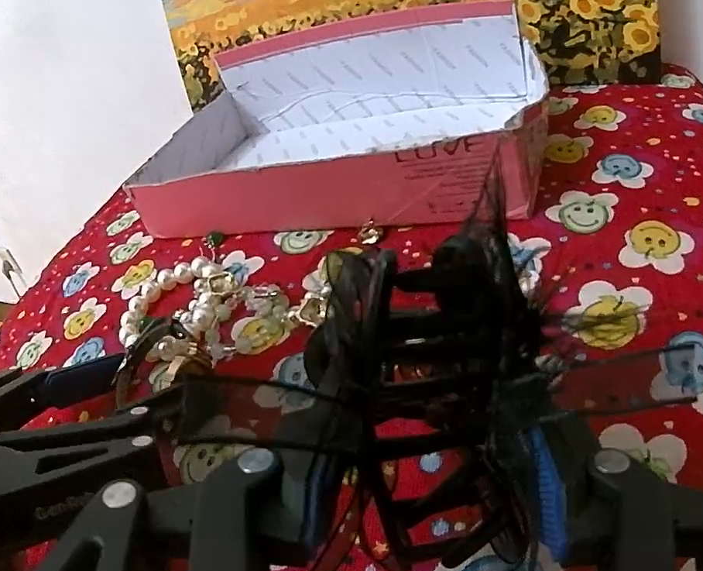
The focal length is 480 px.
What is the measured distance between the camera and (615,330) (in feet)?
0.567

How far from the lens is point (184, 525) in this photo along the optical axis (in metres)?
0.070

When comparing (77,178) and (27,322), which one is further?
(77,178)

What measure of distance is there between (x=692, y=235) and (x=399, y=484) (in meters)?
0.184

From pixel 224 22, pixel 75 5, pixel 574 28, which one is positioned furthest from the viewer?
pixel 75 5

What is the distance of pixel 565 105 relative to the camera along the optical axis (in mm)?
331

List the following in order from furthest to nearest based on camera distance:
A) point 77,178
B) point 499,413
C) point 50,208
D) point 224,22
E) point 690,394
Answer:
point 50,208 > point 77,178 > point 224,22 > point 690,394 > point 499,413

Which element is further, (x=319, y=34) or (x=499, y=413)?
(x=319, y=34)

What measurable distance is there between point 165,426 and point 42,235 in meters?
1.035

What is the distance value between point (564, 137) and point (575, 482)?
0.287 metres

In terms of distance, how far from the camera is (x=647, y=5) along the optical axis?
0.948ft

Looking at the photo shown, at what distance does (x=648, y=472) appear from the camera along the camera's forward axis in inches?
2.52

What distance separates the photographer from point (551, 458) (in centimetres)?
7.5

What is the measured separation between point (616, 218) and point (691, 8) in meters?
0.296

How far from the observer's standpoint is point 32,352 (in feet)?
0.978

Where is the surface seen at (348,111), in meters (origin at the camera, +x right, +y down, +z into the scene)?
(-0.006, -0.156, 0.410)

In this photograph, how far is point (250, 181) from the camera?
273 mm

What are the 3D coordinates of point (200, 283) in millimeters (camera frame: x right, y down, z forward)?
(-88, 0, 267)

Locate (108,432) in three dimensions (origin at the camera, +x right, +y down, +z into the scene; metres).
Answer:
(-0.084, 0.050, 0.141)

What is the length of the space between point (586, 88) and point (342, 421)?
378 mm

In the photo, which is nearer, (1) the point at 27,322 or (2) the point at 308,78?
(1) the point at 27,322

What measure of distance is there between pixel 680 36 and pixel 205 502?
500 millimetres

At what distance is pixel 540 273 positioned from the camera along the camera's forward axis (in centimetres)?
21.0
